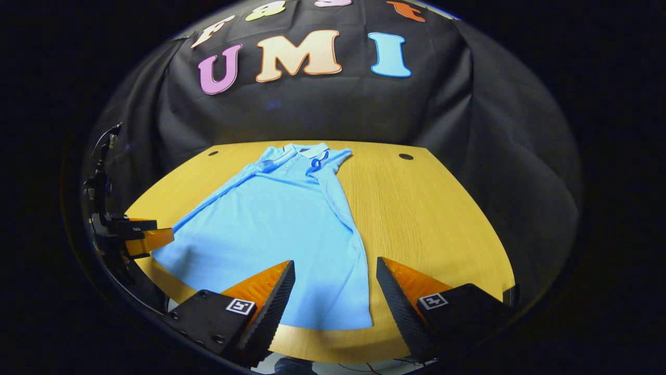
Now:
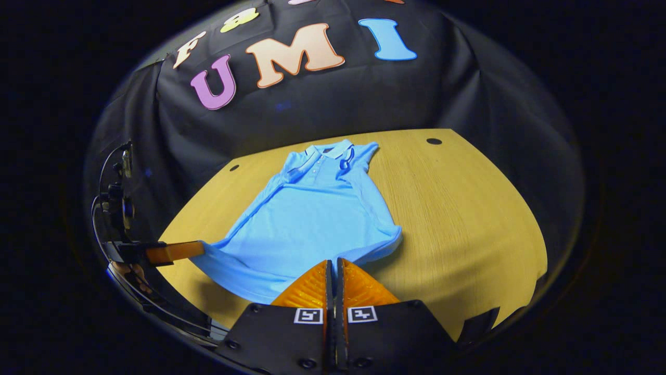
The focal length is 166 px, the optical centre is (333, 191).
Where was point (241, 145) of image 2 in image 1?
[225, 133]
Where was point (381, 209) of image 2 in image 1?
[341, 205]
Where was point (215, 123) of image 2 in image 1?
[206, 107]
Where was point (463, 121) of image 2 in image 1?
[440, 142]
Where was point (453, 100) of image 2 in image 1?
[435, 122]
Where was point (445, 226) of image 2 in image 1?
[401, 227]
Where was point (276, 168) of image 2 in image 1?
[252, 158]
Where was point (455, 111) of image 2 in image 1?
[435, 131]
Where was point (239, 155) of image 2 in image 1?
[220, 143]
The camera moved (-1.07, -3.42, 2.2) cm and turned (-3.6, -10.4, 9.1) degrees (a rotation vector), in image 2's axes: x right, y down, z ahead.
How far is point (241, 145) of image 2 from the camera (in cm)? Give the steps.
Match in image 1: (225, 133)
Lens distortion: too large to triangulate
Estimated depth ≈ 66.9 cm
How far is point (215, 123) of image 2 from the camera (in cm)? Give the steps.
Match in image 1: (206, 107)
Lens distortion: too large to triangulate
Estimated depth ≈ 54.5 cm
